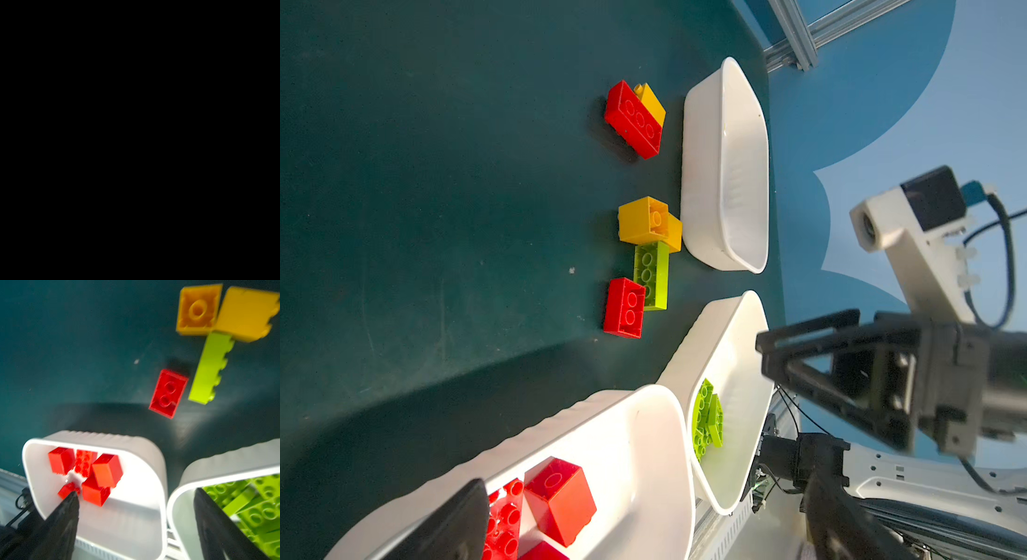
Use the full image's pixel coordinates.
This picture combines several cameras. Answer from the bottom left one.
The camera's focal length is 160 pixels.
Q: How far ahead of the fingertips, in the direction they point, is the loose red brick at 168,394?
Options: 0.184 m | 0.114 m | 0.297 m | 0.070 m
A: 0.114 m
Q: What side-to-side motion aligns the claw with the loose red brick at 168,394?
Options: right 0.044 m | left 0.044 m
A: right 0.044 m
